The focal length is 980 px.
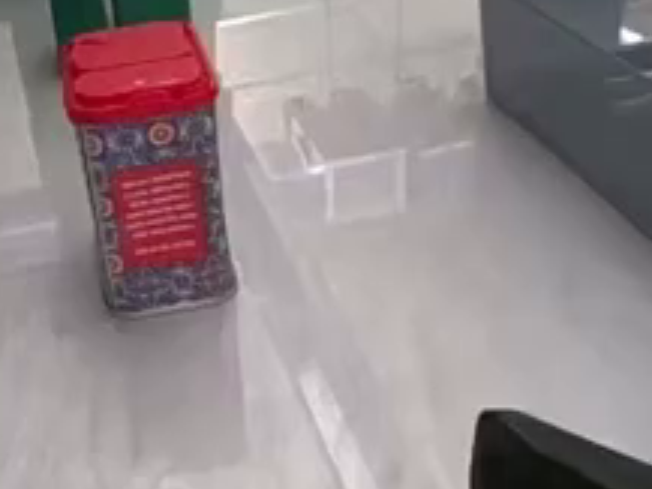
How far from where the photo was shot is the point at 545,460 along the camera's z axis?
3.85 inches

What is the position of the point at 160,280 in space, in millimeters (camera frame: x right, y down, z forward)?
(-57, 12, 333)

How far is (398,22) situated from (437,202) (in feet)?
0.612

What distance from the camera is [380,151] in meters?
0.421

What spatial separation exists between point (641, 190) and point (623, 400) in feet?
0.296

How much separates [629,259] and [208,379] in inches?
5.82

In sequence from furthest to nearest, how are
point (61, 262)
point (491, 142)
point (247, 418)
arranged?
point (491, 142)
point (61, 262)
point (247, 418)

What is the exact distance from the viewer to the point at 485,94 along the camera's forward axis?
461mm

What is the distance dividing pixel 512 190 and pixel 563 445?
29.6 cm

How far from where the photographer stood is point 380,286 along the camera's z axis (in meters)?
0.341

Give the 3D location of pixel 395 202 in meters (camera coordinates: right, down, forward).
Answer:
(0.024, -0.016, 0.386)

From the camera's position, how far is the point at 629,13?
53.0 centimetres

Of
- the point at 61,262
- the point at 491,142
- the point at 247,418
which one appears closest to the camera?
the point at 247,418

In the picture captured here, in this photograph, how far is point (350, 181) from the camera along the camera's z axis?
15.75 inches

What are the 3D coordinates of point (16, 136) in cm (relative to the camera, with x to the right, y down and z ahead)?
(-14.6, -5.2, 44.6)

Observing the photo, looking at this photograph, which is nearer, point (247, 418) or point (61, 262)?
point (247, 418)

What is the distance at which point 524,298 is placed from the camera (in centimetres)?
33.4

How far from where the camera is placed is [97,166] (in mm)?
315

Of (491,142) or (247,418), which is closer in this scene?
(247,418)

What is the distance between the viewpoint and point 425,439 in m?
0.281

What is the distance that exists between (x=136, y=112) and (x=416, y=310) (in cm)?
11.1
